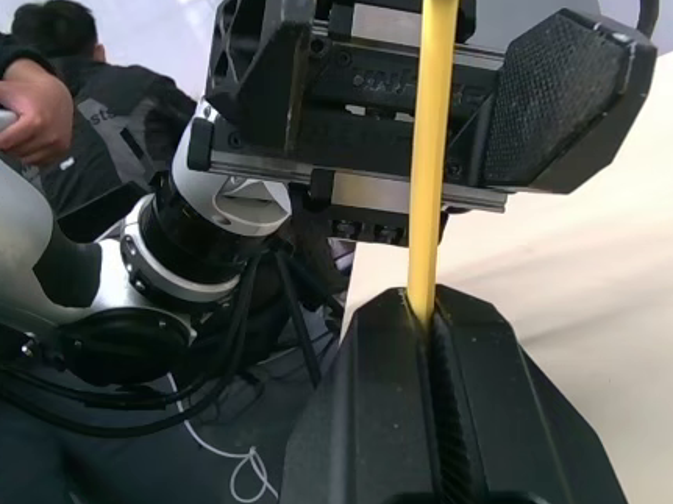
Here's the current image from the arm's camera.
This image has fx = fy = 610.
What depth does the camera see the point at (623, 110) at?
Its depth is about 8.6 centimetres.
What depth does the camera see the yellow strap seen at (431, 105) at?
Its depth is about 8.1 centimetres.
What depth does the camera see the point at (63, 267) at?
Its depth is about 30.1 centimetres.
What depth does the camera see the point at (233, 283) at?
Its depth is about 32.6 centimetres.
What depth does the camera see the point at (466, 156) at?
Its depth is about 12.9 centimetres.
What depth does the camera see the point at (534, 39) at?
Its depth is about 11.0 centimetres.
